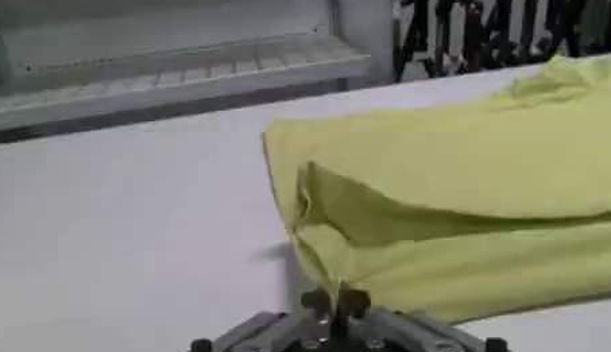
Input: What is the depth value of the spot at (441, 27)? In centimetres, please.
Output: 111.2 centimetres
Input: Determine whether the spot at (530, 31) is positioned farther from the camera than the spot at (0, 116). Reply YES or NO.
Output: YES
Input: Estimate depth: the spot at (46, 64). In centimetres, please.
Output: 119.0 centimetres
